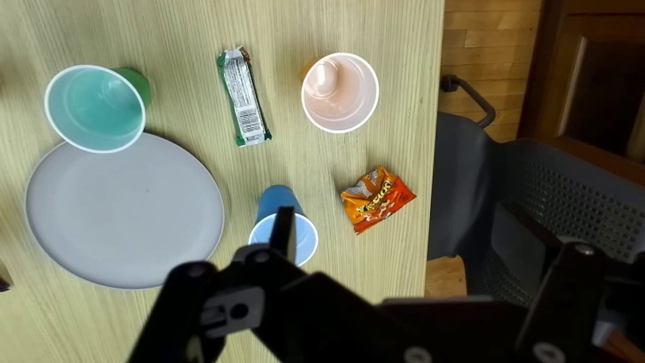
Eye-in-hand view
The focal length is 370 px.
For a two-finger grasp, how wide is the orange snack bag? I'd estimate 10.4cm.
How far into the scene is the green cup at (97, 96), counting from the camera? Depth: 45.4cm.
From where this photo was taken, how far away is the orange snack bag? Roughly 59.2cm from the viewpoint.
